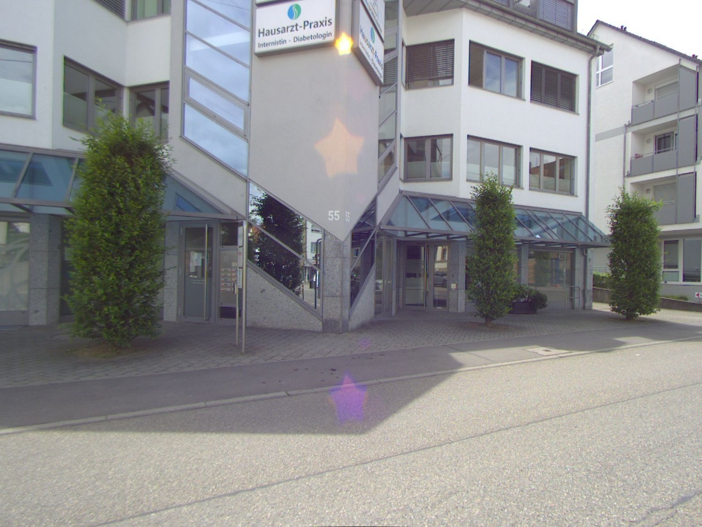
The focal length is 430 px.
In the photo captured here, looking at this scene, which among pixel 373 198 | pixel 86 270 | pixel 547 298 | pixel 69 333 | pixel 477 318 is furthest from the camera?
pixel 547 298

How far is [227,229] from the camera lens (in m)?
12.8

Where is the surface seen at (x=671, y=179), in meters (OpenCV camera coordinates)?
(18.22, -4.58, 24.09)

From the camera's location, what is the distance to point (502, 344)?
27.9ft

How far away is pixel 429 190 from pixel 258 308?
7.86 metres

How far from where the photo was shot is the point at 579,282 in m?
17.6

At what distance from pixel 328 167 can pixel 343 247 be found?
1678 mm

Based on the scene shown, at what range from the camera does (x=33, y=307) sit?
9.83 metres

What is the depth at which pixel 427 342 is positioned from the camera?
8679mm

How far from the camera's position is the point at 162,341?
8088mm

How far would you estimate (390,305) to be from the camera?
13411mm

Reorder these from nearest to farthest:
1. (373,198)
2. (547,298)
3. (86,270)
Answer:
1. (86,270)
2. (373,198)
3. (547,298)

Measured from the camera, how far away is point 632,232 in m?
13.4

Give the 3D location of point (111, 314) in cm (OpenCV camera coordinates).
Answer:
(-404, 83, 740)

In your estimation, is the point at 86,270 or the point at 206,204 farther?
the point at 206,204

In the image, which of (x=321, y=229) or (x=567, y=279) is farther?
(x=567, y=279)

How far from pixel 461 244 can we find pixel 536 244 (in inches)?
151

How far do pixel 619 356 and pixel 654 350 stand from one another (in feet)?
4.21

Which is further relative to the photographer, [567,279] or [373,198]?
[567,279]

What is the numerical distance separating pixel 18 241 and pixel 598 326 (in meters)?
14.2

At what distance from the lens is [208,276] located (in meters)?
10.7

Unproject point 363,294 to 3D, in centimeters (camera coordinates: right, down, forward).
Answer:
(30, 74, 1072)

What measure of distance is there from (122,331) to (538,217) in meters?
13.8
